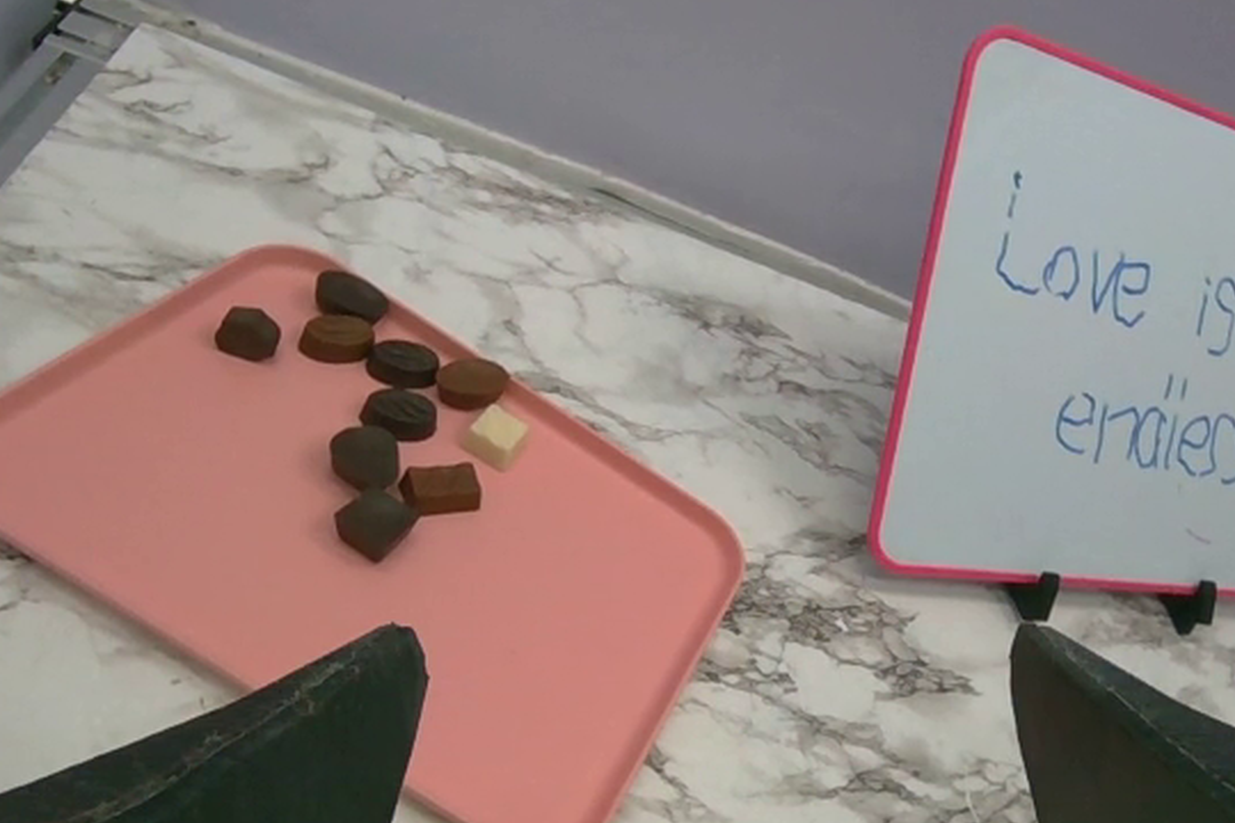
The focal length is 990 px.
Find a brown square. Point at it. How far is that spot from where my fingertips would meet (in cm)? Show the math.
Where the fingertips would meet: pixel (713, 647), depth ≈ 14.9 cm
Brown square: pixel (440, 488), depth ≈ 47.0 cm
Ahead = object depth - fingertip depth = 47.0 - 14.9 = 32.1 cm
Right of the fingertips ≈ -14.5 cm
Down from the fingertips ≈ -3.5 cm
Straight-line distance = √(ahead² + right² + down²) = √(32.1² + (-14.5)² + (-3.5)²) = 35.4 cm
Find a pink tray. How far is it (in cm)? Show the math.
Position in the image: (136, 462)
Opposite edges: (81, 345), (666, 712)
Size in the image = √((666 - 81)² + (712 - 345)²) = 691 px
True size ≈ 30.9 cm
Depth = focal length × true size / size in the image = 990 × 30.9 / 691 = 44.3 cm
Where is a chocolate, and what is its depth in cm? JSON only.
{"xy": [337, 337], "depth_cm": 49.4}
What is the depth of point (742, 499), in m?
0.58
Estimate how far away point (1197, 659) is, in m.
0.69
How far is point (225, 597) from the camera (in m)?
0.41
